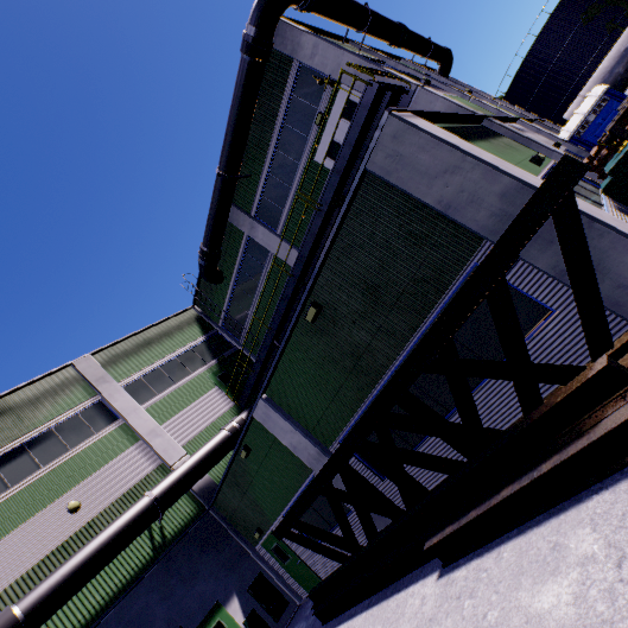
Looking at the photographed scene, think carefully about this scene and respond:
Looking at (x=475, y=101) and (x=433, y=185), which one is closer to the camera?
(x=433, y=185)

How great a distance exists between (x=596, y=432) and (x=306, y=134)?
15.3 meters

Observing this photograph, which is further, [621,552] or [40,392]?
[40,392]

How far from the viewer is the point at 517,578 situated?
456 cm

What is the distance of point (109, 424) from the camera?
17.2m

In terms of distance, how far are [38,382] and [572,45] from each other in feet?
188

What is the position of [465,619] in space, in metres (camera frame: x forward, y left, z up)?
(4.87, -1.90, -3.84)

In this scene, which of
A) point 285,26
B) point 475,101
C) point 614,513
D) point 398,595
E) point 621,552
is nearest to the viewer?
point 621,552

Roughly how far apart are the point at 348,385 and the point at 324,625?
6521 mm

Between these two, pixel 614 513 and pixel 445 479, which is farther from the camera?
pixel 445 479

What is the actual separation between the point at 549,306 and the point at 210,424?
1646 cm

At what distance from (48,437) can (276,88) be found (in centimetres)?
1785

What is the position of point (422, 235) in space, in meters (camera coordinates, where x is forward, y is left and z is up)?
(7.09, -1.96, 1.44)

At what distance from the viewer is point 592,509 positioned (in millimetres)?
4269

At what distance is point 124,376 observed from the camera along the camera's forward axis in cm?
1909

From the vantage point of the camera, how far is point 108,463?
15.8 meters

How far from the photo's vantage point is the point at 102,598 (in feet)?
41.4

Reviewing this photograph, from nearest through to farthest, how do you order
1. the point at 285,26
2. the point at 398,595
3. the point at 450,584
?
the point at 450,584
the point at 398,595
the point at 285,26

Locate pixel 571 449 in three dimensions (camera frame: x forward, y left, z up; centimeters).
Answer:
(461, -300, -158)

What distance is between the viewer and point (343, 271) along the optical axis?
824 centimetres

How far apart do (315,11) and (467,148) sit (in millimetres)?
13730

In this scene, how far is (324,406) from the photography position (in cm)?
1012

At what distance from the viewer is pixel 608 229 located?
551 centimetres
